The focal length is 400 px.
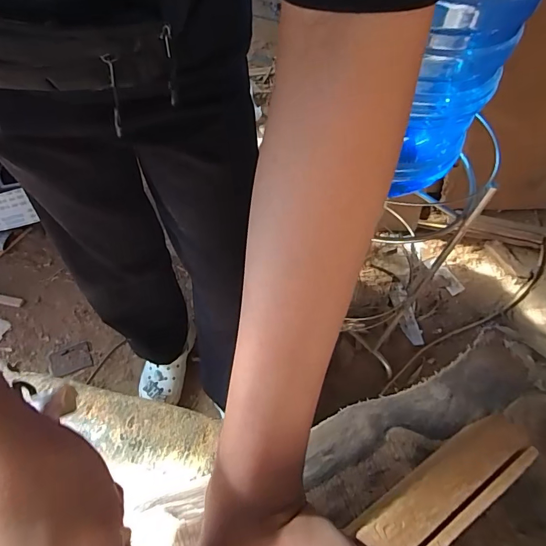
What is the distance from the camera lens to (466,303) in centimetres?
115.6

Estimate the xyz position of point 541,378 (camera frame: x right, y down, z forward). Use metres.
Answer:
(0.192, 0.074, 0.298)

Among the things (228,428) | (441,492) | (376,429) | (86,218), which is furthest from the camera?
(86,218)

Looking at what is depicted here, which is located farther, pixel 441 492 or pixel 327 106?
pixel 441 492

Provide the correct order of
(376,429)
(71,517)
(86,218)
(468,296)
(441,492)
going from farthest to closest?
(468,296), (86,218), (376,429), (441,492), (71,517)

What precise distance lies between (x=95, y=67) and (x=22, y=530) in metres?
0.26

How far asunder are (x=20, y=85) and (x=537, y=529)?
1.480 ft

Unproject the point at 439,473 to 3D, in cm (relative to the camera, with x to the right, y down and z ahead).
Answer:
(8.7, 10.5, 22.0)

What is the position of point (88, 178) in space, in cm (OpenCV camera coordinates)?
(-21.2, -11.0, 45.0)

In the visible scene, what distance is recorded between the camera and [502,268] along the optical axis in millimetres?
1227

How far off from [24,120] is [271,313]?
12.91 inches

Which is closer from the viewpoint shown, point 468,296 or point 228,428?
point 228,428

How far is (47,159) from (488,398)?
18.18 inches

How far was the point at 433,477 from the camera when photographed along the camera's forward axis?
0.22m

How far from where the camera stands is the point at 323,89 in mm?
142

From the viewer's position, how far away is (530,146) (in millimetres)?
1283

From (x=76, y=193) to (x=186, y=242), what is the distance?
0.461 ft

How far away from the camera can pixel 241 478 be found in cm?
18.9

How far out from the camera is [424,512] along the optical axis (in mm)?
210

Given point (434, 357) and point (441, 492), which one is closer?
point (441, 492)

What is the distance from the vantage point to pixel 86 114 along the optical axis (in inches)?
14.02

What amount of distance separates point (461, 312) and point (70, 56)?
1135 mm

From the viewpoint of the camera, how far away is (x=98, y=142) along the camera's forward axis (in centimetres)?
40.1
